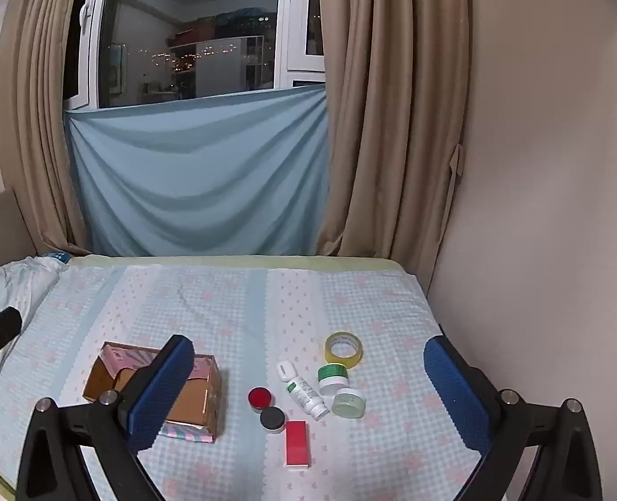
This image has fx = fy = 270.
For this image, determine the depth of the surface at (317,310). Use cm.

77.8cm.

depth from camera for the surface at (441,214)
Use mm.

939mm.

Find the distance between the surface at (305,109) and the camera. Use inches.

36.5in.

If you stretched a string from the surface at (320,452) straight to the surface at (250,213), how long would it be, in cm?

94.2cm.

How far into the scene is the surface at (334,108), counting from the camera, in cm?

81.7cm.

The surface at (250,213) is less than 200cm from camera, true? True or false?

True.

